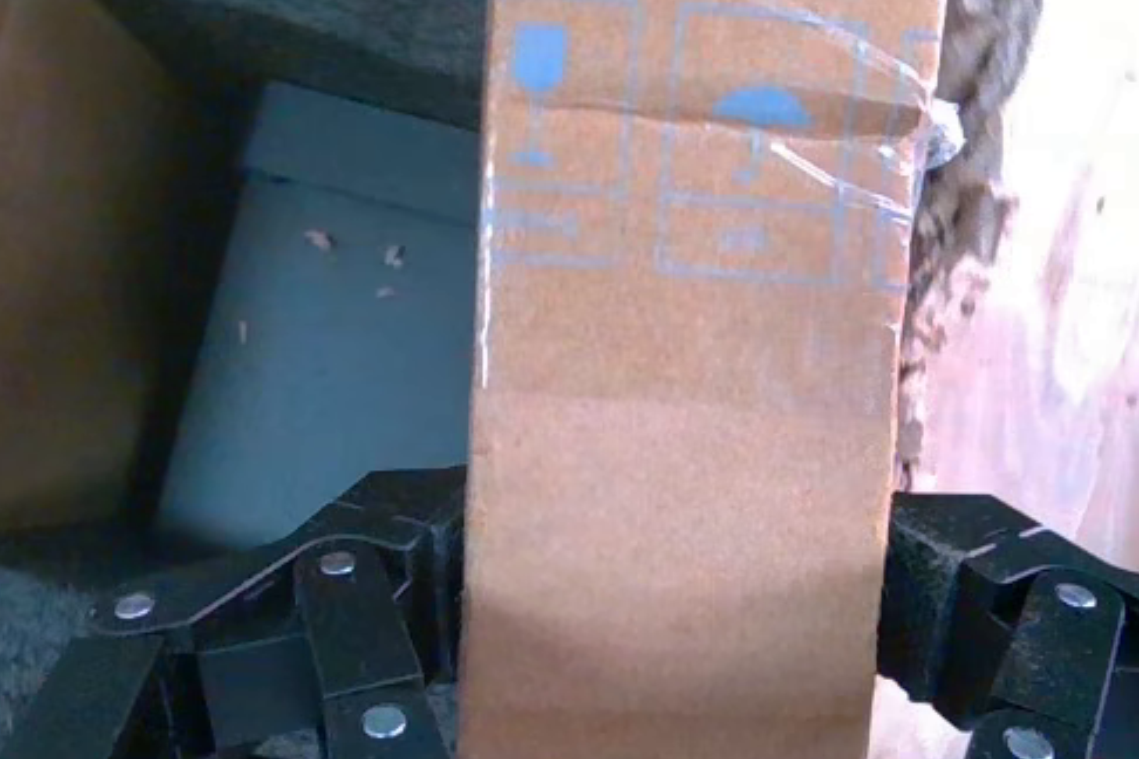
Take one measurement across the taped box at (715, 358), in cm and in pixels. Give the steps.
True span ≈ 5.1 cm
Endpoints: (477, 348), (894, 367)
Span in pixels = √((894 - 477)² + (367 - 348)²) = 417 px
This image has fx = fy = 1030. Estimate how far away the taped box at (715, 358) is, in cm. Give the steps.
Depth = focal length × true span / span in pixels = 1030 × 5.1 / 417 = 12.6 cm
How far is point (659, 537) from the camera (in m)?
0.125
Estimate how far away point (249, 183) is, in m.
0.444
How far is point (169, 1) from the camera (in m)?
0.353
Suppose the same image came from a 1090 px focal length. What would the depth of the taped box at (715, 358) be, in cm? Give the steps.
Depth = focal length × true span / span in pixels = 1090 × 5.1 / 417 = 13.3 cm
